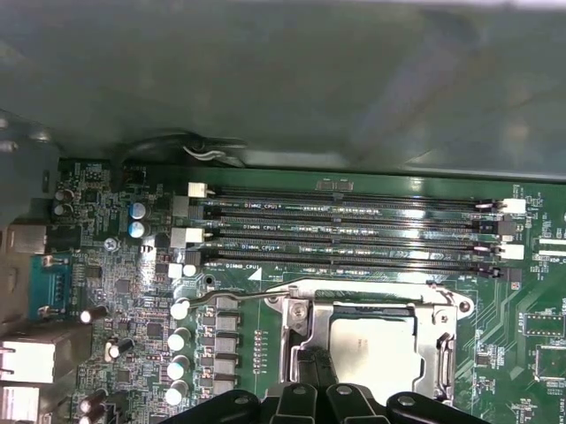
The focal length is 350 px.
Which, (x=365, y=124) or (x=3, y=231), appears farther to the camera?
(x=3, y=231)

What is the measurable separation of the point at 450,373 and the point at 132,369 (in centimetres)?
15.5

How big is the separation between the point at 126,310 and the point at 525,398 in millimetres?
202

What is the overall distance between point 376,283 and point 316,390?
0.076 metres

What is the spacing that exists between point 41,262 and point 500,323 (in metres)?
0.225

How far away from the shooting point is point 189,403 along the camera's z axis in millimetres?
172

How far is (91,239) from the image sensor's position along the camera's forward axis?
17.4 centimetres

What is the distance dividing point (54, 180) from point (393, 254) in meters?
0.152

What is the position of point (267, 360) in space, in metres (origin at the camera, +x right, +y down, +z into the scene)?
(-0.008, 0.071, 0.171)

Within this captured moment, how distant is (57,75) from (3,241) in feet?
0.332

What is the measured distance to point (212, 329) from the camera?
0.171 meters

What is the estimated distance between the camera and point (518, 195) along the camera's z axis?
0.563ft

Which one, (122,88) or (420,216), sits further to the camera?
(420,216)

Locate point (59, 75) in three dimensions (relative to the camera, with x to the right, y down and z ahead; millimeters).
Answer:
(-53, -34, 83)

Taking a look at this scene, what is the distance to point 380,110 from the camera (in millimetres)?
94

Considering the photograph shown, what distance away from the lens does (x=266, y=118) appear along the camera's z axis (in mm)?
109

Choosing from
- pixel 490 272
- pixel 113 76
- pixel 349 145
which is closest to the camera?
pixel 113 76

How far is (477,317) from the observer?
0.171 metres

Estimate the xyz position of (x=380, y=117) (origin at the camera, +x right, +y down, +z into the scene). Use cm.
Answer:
(2.7, -2.8, 9.8)

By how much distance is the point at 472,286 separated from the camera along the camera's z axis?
0.171 metres

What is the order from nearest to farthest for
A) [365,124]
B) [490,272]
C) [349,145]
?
[365,124], [349,145], [490,272]

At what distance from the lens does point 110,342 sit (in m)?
0.169

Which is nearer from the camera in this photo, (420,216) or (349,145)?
(349,145)
